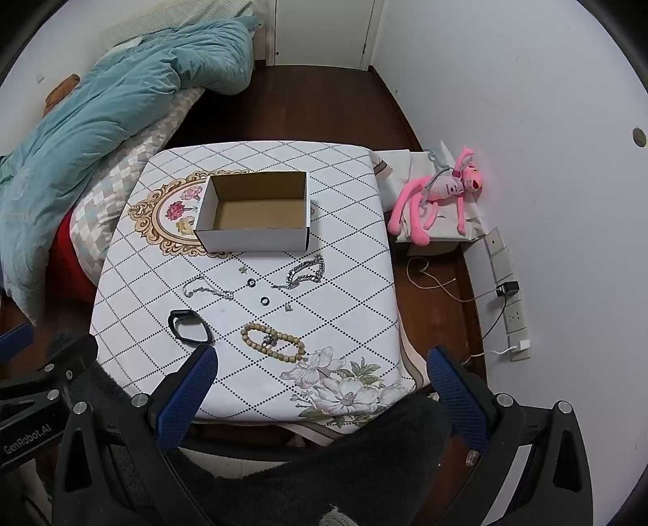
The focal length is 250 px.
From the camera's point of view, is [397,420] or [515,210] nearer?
[397,420]

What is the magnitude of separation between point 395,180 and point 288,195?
55.1 centimetres

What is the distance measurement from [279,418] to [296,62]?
2.505 metres

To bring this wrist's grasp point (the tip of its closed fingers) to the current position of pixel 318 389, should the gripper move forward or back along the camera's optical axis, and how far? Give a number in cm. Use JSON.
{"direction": "forward", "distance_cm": 20.4}

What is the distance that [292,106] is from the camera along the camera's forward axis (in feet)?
4.344

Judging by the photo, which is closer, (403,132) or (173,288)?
(173,288)

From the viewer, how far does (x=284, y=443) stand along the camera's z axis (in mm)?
622

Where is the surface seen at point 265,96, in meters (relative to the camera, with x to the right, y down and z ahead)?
(-0.390, -1.230, 1.363)

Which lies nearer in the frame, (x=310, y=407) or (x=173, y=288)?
(x=310, y=407)

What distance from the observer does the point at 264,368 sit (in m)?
0.338

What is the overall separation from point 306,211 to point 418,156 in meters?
0.757

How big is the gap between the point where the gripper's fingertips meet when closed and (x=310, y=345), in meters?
0.240

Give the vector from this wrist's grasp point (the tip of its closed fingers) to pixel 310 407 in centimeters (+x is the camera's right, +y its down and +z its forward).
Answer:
(-1.8, 15.2, 19.1)

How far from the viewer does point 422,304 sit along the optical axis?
0.873 metres

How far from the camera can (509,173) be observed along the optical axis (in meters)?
0.569

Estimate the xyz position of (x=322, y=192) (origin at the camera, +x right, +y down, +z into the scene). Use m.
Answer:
(0.000, -0.163, 0.474)

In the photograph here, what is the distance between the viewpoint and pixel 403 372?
376mm

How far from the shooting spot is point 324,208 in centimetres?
45.8

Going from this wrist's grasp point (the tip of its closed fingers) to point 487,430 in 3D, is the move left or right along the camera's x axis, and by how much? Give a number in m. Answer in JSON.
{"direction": "right", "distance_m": 0.051}

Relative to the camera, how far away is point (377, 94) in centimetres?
151.2

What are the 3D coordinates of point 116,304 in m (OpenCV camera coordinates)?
(-0.378, 0.053, 0.342)

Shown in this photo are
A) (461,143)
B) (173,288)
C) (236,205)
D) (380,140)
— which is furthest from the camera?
(380,140)

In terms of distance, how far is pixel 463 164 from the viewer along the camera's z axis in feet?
2.381

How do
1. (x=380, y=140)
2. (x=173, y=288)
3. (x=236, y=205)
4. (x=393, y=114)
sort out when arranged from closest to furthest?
(x=173, y=288) → (x=236, y=205) → (x=380, y=140) → (x=393, y=114)

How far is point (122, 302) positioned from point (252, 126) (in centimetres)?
124.0

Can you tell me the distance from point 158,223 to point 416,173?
0.880 m

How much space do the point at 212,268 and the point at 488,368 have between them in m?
0.903
